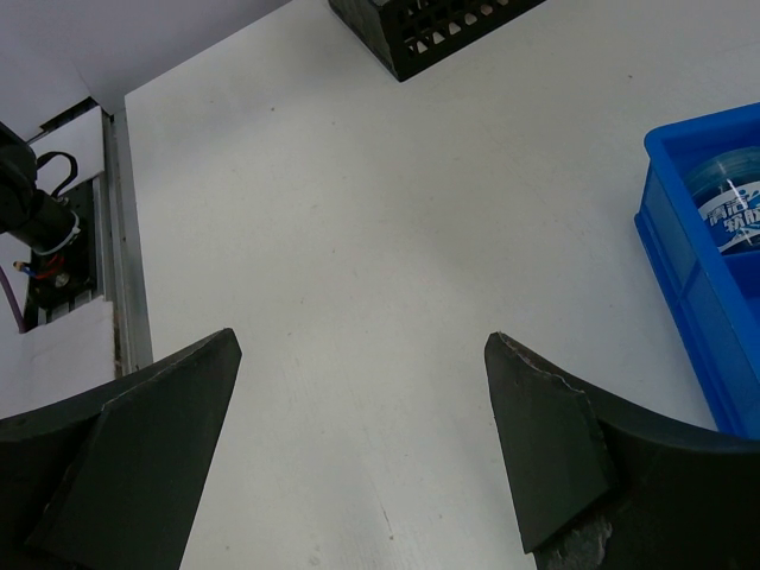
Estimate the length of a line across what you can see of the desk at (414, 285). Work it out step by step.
Actual size ≈ 47.9 cm
Endpoints: (146, 285), (657, 285)
Apparent size = 657 - 146 = 511 px
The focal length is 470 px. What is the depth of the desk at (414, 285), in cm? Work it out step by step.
Distance from the camera = focal length * actual size / apparent size = 470 * 47.9 / 511 = 44.1 cm
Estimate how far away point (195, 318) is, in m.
0.451
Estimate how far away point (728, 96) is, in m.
0.395
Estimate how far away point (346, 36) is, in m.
0.633
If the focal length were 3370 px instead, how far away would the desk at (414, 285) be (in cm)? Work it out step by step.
Distance from the camera = focal length * actual size / apparent size = 3370 * 47.9 / 511 = 315.9 cm
